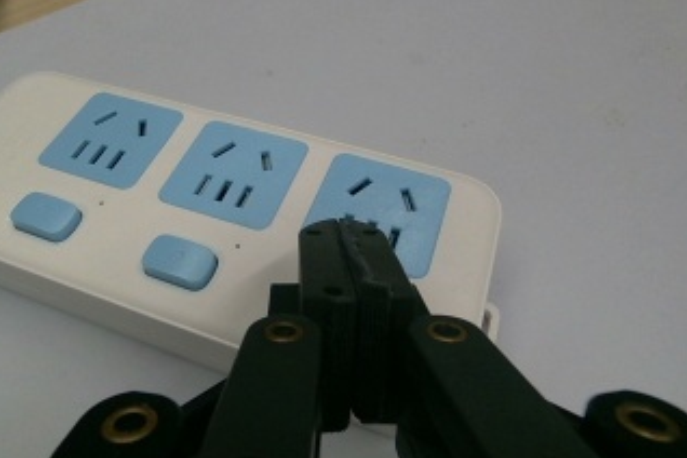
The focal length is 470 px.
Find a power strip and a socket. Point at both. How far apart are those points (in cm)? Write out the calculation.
Power strip: at (124, 201), depth ≈ 13.1 cm
Socket: at (383, 195), depth ≈ 12.8 cm
Gap across the image ≈ 7.2 cm
Depth gap = 13.1 - 12.8 = 0.3 cm
Distance = √(gap across the image² + depth gap²) = √(7.2² + 0.3²) = 7.2 cm
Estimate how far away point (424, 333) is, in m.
0.074
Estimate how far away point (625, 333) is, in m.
0.136
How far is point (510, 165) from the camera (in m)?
0.171
